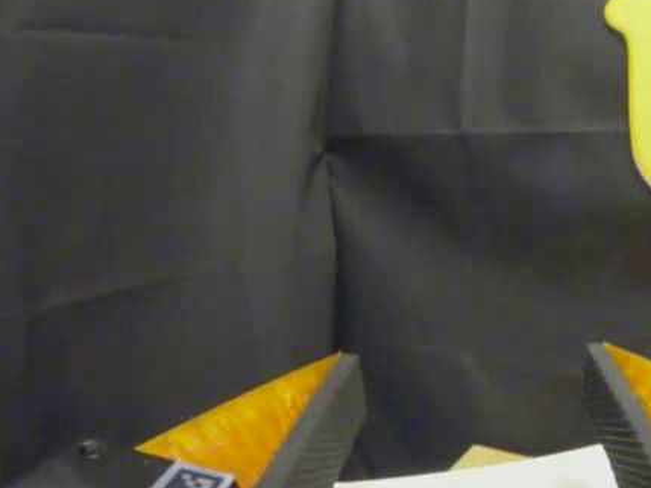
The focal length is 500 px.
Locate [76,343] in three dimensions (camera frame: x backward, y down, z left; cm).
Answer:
(-61.0, 17.3, 35.7)

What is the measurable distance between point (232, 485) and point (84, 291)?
0.608m

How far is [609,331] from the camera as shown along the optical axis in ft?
1.803

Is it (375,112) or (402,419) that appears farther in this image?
(402,419)

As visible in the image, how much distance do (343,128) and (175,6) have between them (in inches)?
14.13

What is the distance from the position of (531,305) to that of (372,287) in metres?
0.282

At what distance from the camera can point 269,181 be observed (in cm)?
76.8

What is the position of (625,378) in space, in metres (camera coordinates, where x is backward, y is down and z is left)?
(-0.118, 0.050, -0.082)

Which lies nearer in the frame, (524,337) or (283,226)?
(524,337)

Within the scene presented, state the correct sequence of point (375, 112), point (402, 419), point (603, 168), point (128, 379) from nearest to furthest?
point (603, 168), point (128, 379), point (375, 112), point (402, 419)

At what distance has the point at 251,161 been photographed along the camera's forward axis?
74.1cm

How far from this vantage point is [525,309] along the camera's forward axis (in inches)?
24.82

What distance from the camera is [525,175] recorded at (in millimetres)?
588

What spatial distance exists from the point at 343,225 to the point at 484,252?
0.880 feet

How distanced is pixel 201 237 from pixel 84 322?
9.11 inches

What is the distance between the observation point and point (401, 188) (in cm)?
74.1

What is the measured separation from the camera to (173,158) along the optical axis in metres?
0.665

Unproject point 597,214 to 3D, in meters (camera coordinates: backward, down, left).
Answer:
(-0.528, -0.031, -0.331)

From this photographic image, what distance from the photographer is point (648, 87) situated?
1.452 ft

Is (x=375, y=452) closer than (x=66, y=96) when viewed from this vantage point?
No

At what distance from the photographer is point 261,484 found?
95mm

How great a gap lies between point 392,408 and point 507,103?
0.648m

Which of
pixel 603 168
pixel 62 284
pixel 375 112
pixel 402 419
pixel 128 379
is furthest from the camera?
pixel 402 419
